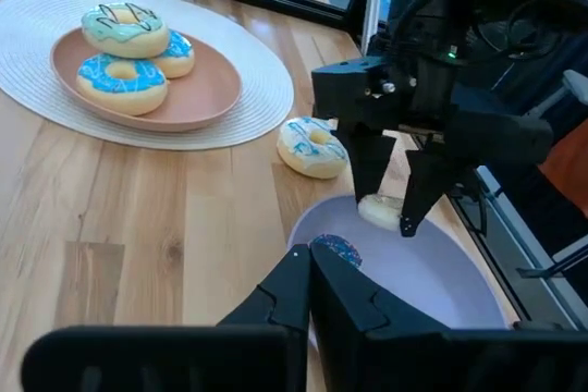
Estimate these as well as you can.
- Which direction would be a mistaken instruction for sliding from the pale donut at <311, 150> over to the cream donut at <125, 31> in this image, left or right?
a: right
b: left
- a: right
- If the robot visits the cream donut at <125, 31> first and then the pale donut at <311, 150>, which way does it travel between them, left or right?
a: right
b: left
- a: right
